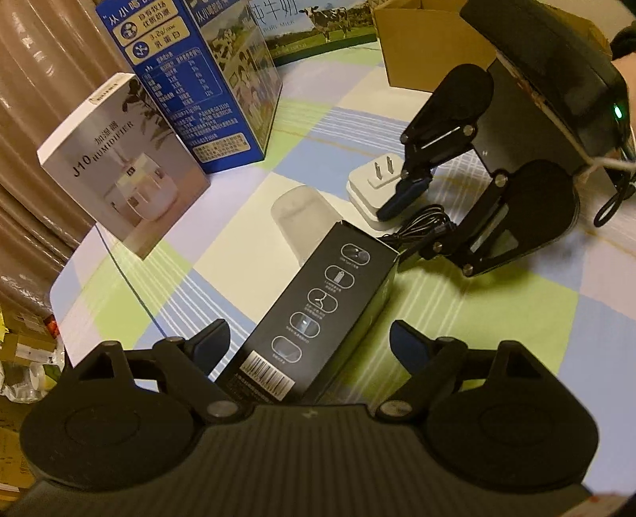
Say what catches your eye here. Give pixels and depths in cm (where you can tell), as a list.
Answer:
- clear plastic cover [301, 219]
- cardboard box [421, 43]: 29.4 cm
- coiled black cable [421, 226]
- humidifier box [123, 167]: 26.2 cm
- black box [318, 313]: 15.1 cm
- white plug [378, 195]: 24.5 cm

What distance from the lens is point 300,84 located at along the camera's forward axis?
461mm

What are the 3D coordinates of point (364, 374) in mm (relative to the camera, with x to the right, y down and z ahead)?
(39, 88, 199)

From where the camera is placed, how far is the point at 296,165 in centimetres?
34.0

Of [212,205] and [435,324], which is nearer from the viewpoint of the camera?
[435,324]

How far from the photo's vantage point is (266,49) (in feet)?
1.346

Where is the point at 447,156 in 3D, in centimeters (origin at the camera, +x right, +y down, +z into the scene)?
(9.5, -6.6, 18.3)

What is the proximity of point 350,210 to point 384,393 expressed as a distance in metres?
0.168

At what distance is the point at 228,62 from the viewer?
0.907 ft

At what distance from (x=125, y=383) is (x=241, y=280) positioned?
21.3cm

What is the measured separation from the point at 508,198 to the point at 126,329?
37.2 centimetres

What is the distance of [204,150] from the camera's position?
348 mm

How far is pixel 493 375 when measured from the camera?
6.6 centimetres

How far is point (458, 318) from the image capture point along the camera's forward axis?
0.198 m

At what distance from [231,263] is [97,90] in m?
0.261

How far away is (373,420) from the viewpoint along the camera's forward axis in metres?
0.057

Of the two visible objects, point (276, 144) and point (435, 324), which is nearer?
point (435, 324)

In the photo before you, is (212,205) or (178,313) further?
(212,205)
